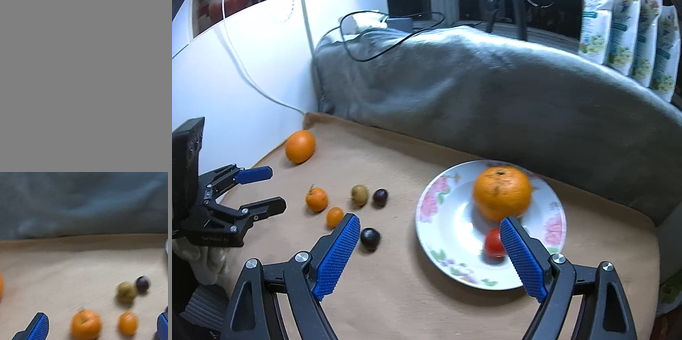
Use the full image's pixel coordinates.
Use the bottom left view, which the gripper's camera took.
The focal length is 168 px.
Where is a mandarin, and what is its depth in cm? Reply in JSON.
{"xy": [85, 324], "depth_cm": 17.9}
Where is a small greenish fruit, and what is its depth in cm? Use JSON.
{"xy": [126, 292], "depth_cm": 22.4}
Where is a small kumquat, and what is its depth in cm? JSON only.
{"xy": [127, 322], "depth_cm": 19.2}
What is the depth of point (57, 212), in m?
0.275
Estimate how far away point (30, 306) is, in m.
0.219
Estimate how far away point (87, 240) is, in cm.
32.4
